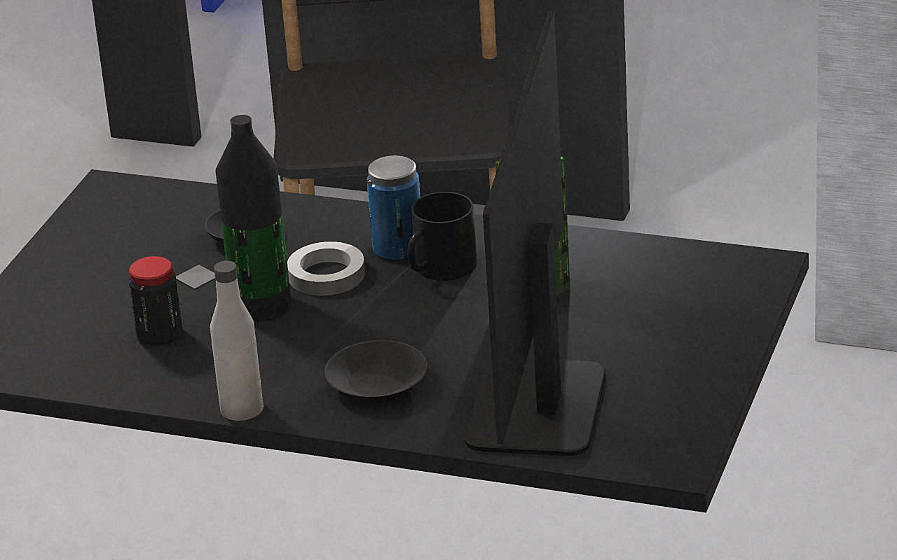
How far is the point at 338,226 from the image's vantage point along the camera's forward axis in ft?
14.132

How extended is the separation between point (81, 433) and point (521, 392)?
1606 mm

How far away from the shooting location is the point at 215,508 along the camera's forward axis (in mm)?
5036

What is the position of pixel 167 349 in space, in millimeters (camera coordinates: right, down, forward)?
(-404, 100, 4038)

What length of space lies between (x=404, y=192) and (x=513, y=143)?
2.062ft

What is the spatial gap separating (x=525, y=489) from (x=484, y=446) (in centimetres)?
127.3

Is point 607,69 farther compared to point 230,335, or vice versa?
point 607,69

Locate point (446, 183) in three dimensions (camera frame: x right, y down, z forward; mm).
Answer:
(-5, -203, 5902)

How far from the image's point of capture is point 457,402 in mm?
3877

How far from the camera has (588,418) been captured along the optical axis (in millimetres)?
3807

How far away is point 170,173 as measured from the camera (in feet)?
20.020

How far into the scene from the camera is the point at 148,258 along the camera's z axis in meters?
4.033

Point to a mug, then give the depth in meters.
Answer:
(443, 236), 4.114 meters

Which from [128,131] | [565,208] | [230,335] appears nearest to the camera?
[230,335]

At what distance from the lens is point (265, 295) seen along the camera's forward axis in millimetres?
4065

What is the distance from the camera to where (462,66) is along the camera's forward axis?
5446 mm

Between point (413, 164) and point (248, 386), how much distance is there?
49.9 cm

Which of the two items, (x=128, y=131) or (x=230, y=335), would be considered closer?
(x=230, y=335)
